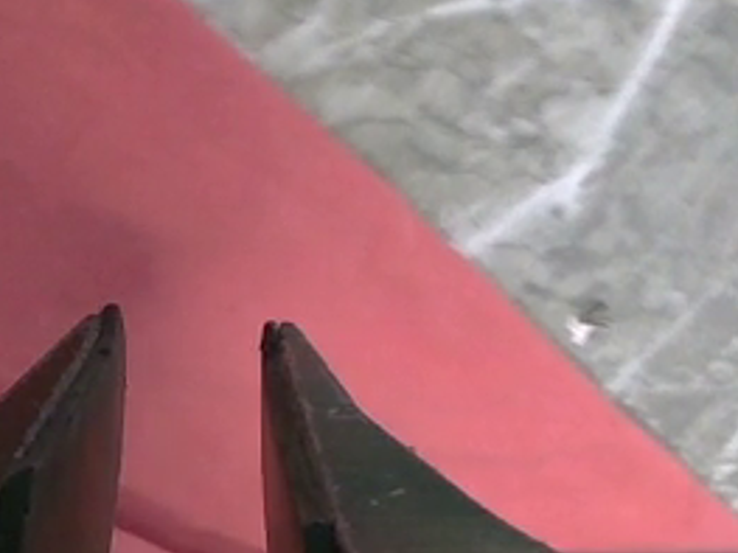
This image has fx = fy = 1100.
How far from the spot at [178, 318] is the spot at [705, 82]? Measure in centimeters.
approx. 15 centimeters
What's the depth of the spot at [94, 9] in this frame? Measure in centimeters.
approx. 18 centimeters
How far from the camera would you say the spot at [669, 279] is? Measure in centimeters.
approx. 30 centimeters
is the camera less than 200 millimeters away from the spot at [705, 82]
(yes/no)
no
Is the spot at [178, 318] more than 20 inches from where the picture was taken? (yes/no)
no
